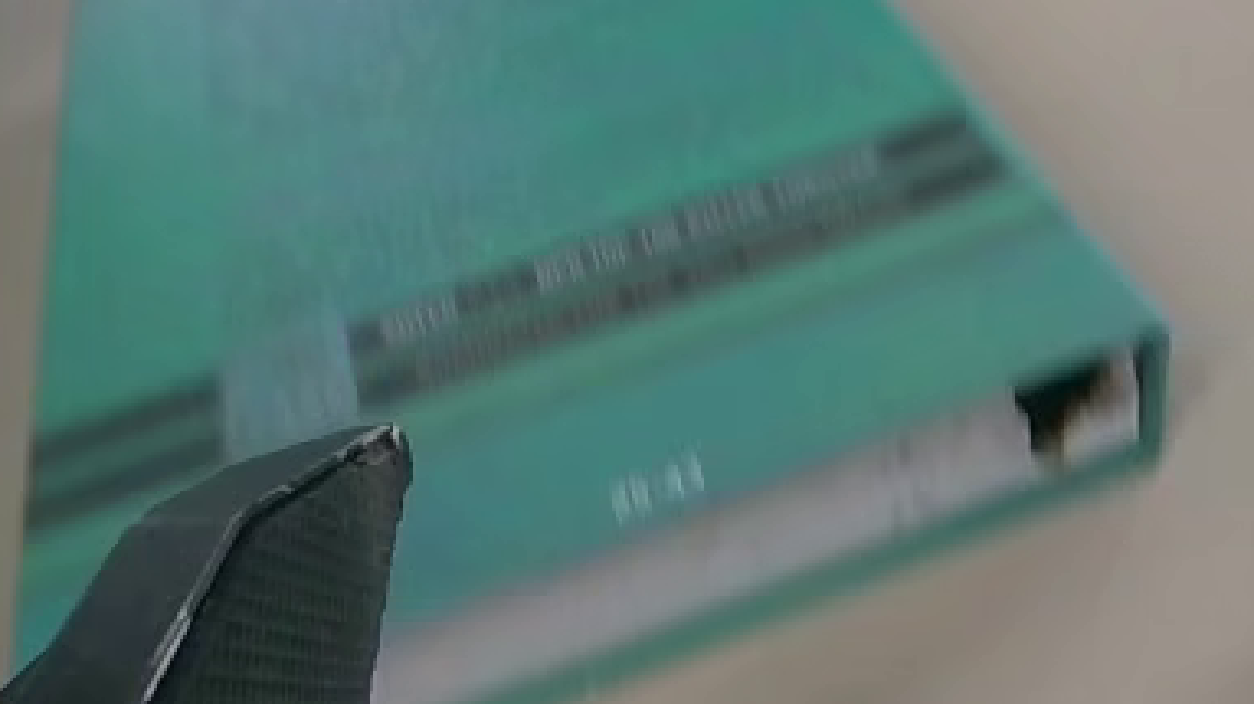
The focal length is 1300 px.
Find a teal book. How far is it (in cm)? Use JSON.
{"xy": [505, 135], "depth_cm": 23.6}
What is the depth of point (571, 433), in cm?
18.2
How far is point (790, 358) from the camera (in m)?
0.185
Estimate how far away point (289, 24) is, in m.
0.277
